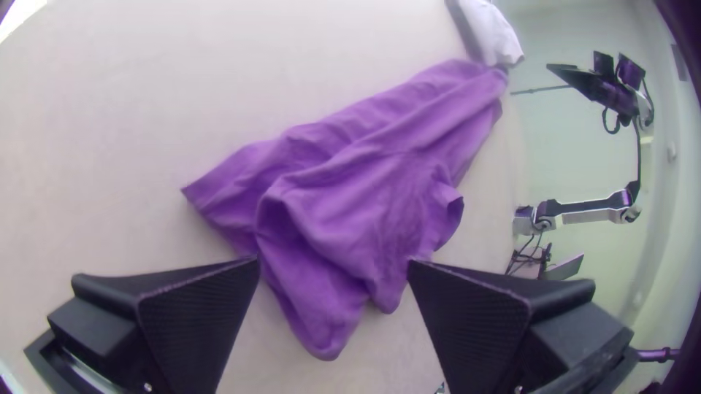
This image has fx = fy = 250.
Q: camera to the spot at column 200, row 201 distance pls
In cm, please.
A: 12.7 cm.
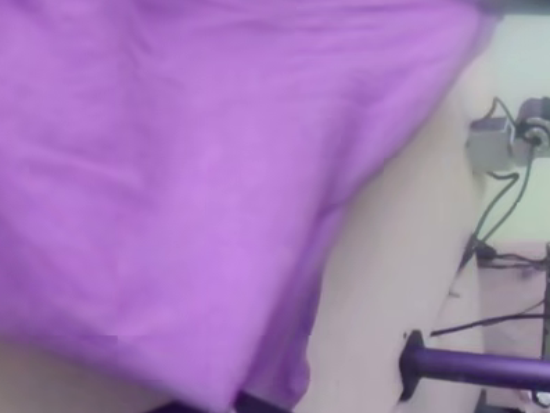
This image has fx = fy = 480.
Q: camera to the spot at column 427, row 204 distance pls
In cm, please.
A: 46.8 cm.
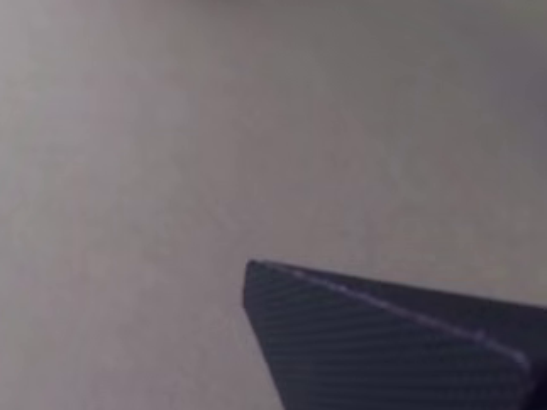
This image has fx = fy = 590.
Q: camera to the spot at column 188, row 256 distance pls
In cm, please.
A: 31.3 cm.
